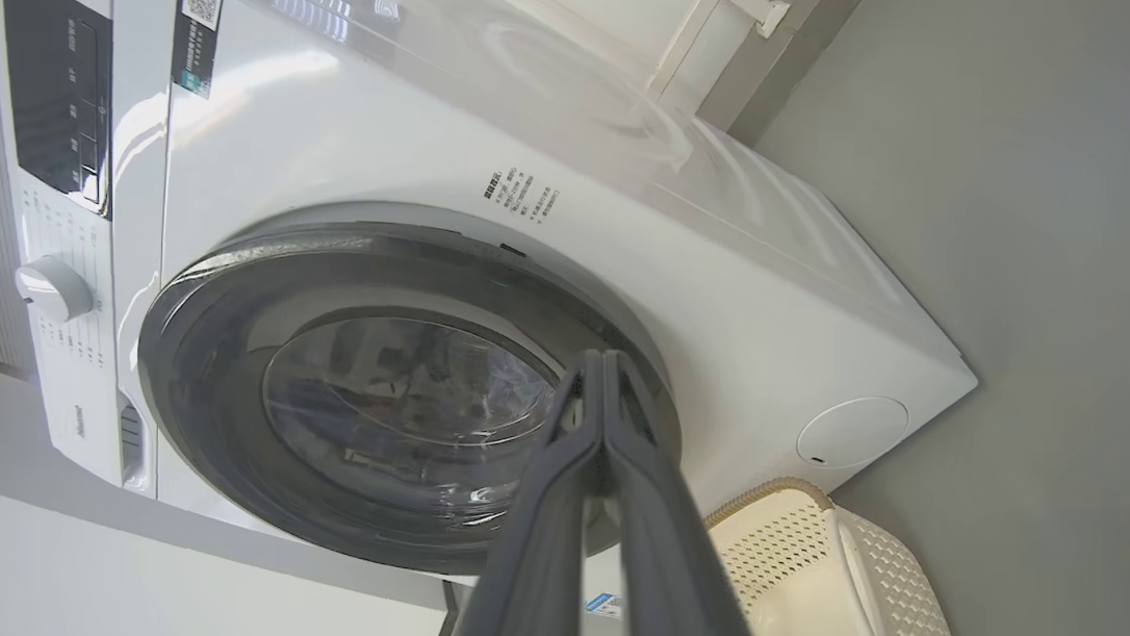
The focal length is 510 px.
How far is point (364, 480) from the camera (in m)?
0.531
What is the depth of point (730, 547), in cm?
52.5
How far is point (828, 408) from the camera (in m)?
0.447
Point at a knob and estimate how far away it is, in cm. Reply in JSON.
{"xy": [53, 288], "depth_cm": 36.7}
